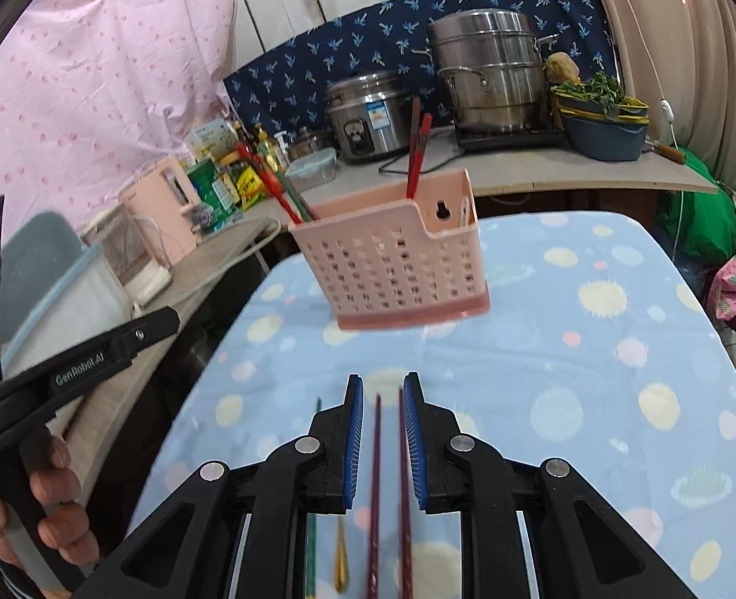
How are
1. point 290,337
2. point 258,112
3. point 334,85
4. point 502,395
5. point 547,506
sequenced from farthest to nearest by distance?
point 258,112 → point 334,85 → point 290,337 → point 502,395 → point 547,506

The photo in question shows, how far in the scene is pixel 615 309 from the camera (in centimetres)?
25.7

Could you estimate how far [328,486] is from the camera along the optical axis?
66 mm

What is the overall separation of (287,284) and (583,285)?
0.45 meters

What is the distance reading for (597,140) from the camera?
464 millimetres

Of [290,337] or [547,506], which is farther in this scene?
[290,337]

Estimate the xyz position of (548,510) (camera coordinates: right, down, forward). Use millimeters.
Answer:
(41, 48, 50)

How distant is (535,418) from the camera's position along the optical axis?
0.706ft

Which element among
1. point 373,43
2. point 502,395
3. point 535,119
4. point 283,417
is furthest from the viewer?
point 373,43

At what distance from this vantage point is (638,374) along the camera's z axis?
0.20 meters

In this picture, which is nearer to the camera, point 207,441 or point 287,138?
point 207,441

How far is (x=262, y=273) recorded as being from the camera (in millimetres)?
743

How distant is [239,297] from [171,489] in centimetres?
53.0

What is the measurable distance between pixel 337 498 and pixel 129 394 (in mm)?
432

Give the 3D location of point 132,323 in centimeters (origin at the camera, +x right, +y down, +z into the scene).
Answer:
(-13.1, 1.2, 13.7)

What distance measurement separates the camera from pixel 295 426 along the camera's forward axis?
296mm

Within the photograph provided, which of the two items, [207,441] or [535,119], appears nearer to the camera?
[207,441]

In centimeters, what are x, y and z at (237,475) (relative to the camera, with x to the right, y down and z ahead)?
(-3.6, 4.7, 6.9)

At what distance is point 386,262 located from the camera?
309mm

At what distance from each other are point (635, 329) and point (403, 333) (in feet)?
0.85

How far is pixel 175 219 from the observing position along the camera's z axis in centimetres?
64.1

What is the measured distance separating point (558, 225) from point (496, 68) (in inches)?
15.99

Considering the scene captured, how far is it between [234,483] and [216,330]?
68.4 cm
